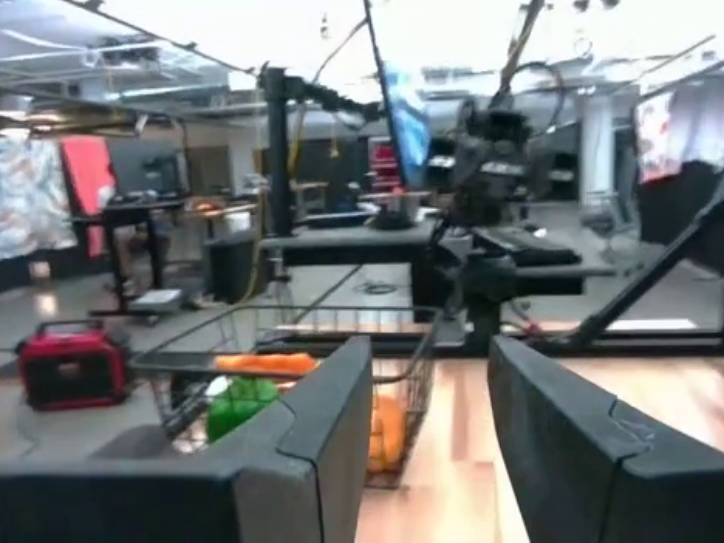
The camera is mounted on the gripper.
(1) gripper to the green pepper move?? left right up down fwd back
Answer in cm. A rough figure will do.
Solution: left 15 cm, down 24 cm, forward 33 cm
